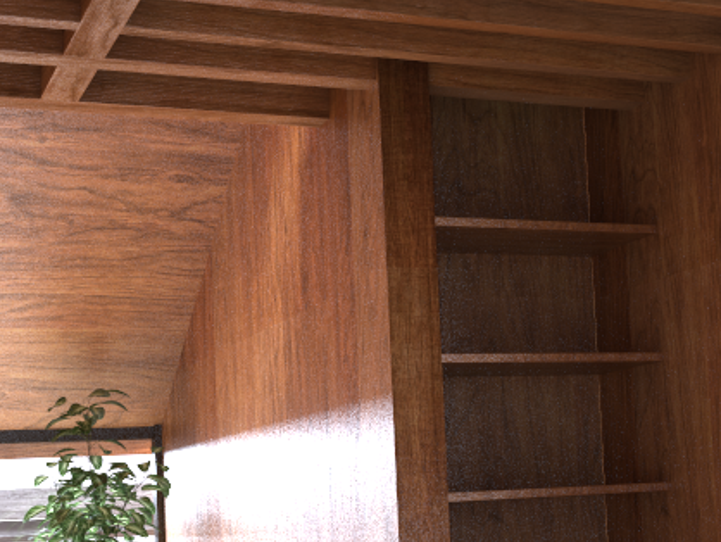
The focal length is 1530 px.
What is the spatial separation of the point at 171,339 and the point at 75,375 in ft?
1.41

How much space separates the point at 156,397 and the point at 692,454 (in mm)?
3113

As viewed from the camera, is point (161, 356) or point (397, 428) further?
point (161, 356)

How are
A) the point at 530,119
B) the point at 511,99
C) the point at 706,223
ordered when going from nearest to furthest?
1. the point at 706,223
2. the point at 511,99
3. the point at 530,119

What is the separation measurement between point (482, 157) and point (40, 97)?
130cm

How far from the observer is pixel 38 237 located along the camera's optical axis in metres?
5.85

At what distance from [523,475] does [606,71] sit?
4.15ft

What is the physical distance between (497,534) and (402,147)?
1219 mm

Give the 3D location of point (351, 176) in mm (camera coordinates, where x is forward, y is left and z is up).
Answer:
(4461, 23, 267)

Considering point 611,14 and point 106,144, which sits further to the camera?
point 106,144

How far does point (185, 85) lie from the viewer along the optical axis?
453cm

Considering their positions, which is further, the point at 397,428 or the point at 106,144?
the point at 106,144

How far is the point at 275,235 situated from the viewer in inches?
205

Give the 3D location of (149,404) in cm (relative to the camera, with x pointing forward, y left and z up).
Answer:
(679, 90, -58)

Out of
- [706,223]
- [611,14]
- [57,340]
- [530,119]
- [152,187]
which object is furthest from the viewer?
[57,340]

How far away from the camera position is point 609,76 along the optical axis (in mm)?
4262

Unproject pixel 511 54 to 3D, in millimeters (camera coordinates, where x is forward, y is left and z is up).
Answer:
(4108, -403, 577)

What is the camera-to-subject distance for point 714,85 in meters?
4.16

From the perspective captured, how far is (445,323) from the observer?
4.65 meters

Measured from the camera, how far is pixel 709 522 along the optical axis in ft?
13.5

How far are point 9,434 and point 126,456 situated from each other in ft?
1.63

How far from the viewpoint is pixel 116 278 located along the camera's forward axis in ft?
20.0

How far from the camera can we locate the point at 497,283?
15.5ft
